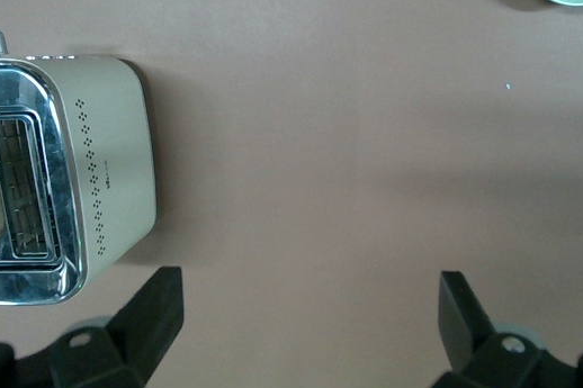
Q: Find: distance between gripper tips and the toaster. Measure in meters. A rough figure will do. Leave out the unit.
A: 0.36
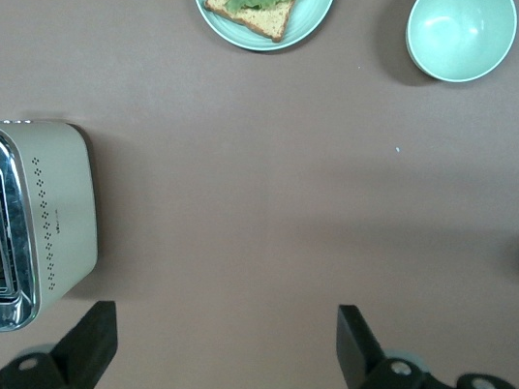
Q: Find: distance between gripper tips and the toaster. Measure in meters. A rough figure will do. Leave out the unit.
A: 0.36
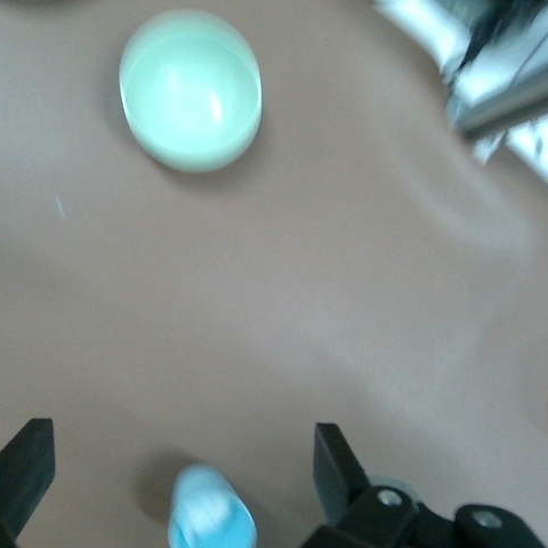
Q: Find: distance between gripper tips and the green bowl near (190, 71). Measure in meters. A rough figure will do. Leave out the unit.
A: 0.40
